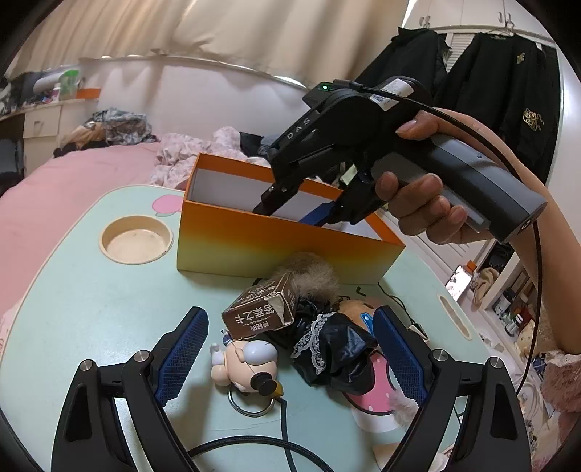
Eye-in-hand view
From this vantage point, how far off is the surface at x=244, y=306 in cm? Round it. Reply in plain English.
Roughly 12 cm from the viewpoint.
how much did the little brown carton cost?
i can't tell what it cost from the photo.
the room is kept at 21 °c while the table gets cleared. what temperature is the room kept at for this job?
it's kept at 21 °c.
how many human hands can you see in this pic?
there's one hand, coming in from the right.
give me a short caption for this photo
small trinkets and an open bin on a pale green table
